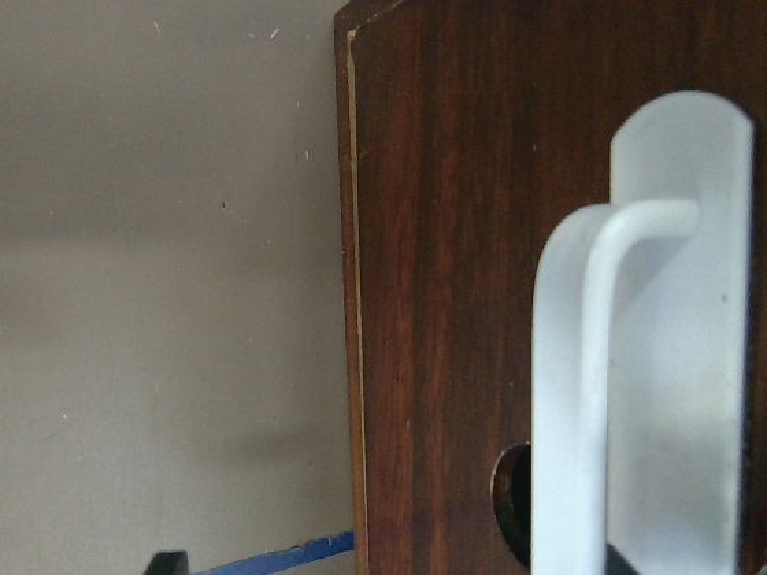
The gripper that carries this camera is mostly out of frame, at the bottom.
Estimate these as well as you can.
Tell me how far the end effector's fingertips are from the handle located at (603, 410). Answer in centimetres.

7.2 centimeters

